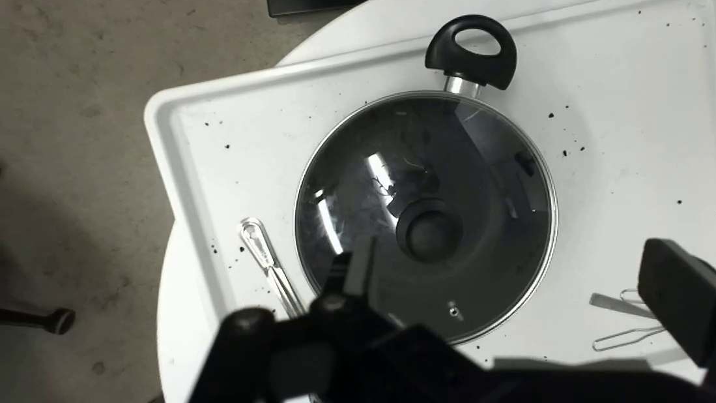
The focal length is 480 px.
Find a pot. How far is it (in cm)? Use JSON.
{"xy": [427, 177], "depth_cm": 47.4}
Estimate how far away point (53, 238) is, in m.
1.32
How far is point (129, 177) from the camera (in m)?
1.30
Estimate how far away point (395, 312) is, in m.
0.48
